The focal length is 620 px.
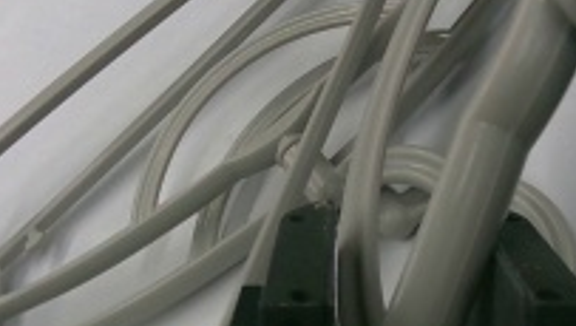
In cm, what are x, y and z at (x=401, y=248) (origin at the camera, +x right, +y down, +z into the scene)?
(3.5, 2.6, 18.6)

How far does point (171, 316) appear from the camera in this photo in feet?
0.721

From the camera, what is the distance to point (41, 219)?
273 millimetres

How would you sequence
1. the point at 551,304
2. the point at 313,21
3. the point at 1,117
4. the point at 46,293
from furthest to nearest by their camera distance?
the point at 1,117
the point at 313,21
the point at 46,293
the point at 551,304

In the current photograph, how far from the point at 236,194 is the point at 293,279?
0.153 m

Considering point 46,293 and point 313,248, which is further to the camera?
point 46,293

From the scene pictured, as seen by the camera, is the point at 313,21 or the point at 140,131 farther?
the point at 140,131

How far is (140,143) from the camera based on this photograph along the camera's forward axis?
0.958 ft

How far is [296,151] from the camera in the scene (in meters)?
0.197

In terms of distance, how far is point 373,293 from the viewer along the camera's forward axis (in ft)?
0.313

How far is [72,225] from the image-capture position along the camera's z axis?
281 millimetres

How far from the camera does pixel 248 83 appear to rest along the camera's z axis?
275 mm

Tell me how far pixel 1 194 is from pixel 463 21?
0.244 m

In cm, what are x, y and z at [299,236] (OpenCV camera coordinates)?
(0.2, 1.1, 9.4)

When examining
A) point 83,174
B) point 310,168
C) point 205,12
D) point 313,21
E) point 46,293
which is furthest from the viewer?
point 205,12

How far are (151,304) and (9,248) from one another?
0.092m

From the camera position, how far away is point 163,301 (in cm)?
21.6

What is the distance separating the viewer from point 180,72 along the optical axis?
0.308m

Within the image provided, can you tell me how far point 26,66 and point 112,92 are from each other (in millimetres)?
99

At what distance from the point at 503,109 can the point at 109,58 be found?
0.221 meters

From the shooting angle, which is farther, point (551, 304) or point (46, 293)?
point (46, 293)

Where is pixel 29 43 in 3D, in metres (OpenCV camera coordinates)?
(-0.162, -0.075, 0.414)

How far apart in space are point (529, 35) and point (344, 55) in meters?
0.120
